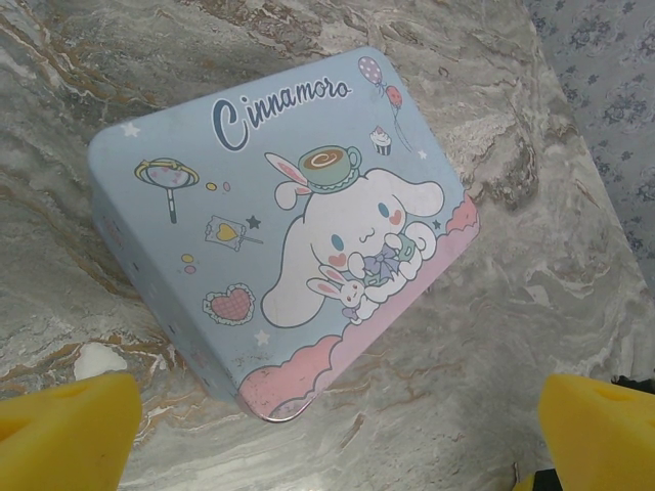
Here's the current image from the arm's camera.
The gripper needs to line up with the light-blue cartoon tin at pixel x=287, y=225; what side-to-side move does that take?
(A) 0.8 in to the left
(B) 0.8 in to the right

(A)

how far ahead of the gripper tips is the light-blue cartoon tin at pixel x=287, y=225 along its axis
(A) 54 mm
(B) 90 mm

(B)

